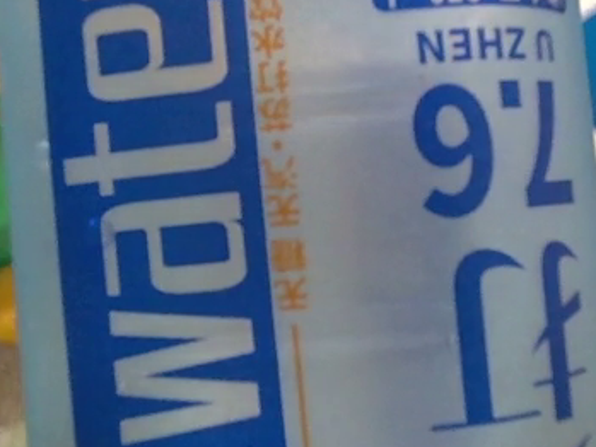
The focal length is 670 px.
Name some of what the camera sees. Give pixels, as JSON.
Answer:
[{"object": "clear plastic bottle", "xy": [306, 249]}]

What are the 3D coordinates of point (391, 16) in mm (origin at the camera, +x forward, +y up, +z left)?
(57, 18, -8)

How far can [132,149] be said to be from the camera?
58 mm

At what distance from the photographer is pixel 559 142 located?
5.9 cm

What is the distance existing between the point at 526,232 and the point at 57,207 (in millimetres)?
41

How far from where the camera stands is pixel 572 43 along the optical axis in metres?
0.063

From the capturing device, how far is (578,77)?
0.208 ft

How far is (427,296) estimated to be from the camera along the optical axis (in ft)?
0.185

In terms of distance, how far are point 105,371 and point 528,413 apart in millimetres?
36

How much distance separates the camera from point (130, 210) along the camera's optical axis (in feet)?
0.189

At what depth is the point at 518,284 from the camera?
5.7 centimetres

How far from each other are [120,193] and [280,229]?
1.4 centimetres

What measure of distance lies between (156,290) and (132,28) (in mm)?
23

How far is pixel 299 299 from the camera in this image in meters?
0.056

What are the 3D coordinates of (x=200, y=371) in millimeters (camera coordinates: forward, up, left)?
(56, -12, 8)
